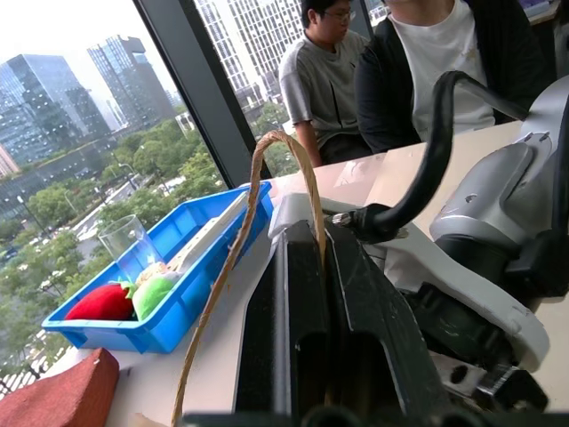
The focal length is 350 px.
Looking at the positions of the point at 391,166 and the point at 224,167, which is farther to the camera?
the point at 224,167

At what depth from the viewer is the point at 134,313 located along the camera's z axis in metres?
0.47

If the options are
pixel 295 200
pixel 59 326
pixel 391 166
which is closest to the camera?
pixel 295 200

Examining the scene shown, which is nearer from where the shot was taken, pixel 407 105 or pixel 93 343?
pixel 93 343

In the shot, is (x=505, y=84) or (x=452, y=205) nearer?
(x=452, y=205)

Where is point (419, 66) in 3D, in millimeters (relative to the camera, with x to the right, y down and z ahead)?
(341, -384, 876)

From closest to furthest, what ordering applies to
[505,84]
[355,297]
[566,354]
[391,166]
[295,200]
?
[355,297] → [295,200] → [566,354] → [391,166] → [505,84]

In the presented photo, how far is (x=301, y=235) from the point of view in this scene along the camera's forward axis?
0.08 m

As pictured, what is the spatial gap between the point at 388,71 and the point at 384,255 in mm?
875

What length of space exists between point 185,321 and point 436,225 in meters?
0.33

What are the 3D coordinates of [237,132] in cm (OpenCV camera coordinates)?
(-13.7, -25.3, 103.5)

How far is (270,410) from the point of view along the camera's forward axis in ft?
0.19

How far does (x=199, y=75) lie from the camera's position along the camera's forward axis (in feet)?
3.21

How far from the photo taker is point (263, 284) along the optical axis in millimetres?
71

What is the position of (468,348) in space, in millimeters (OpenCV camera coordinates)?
(66, 47, 124)

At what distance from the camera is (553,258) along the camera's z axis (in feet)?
0.47

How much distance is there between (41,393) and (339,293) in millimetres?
436

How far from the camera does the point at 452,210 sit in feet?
0.59

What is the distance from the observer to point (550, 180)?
16.5 cm

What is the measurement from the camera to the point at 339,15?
103.7 centimetres

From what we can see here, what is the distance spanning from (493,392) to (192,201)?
631 mm

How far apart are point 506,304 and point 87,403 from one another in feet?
1.23

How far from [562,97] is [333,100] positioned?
3.189 ft
